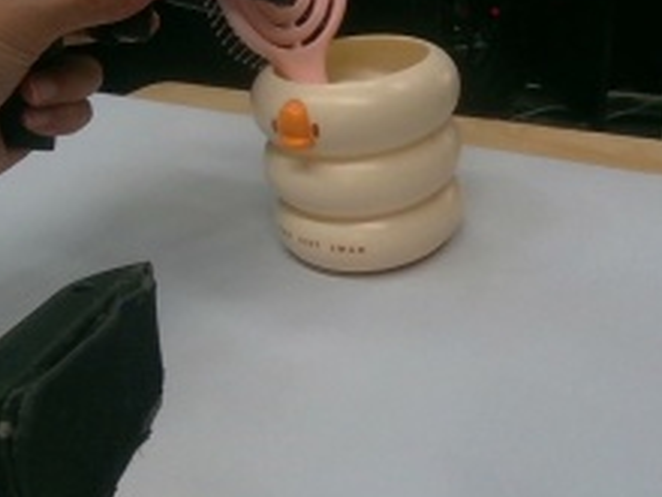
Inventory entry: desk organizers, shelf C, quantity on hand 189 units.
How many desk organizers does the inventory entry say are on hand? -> The entry lists 189 units on hand.
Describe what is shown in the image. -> A hand is near a pink hairbrush at a cream, ring-shaped holder with an orange beak, which stands on a pale surface with a dark gripper finger in the foreground.
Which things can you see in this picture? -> I can see a cream ringed holder with an orange beak, a pink hairbrush, part of a hand, a dark gripper finger and a pale tabletop.
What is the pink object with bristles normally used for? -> Brushing hair
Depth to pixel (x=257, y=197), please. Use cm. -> About 43.1 cm.
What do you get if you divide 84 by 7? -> It's 12
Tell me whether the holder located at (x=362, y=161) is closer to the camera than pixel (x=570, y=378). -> Nope.
